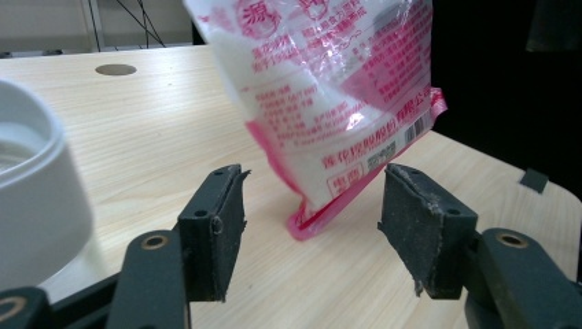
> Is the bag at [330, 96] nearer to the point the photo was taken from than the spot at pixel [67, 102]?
Yes.
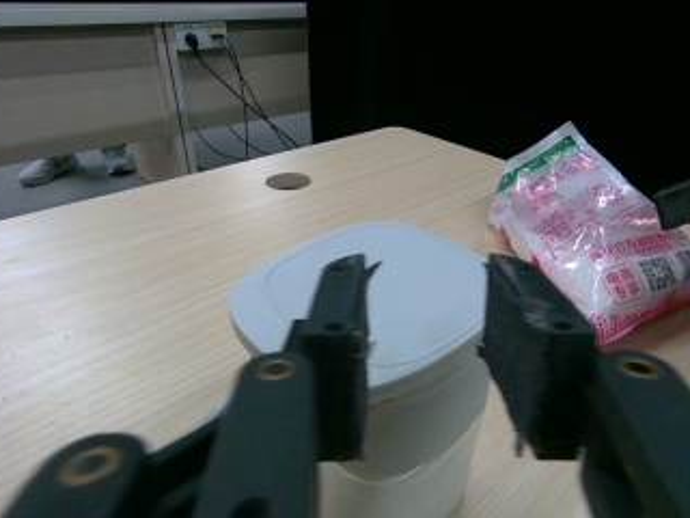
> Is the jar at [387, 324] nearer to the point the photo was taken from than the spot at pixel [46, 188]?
Yes.
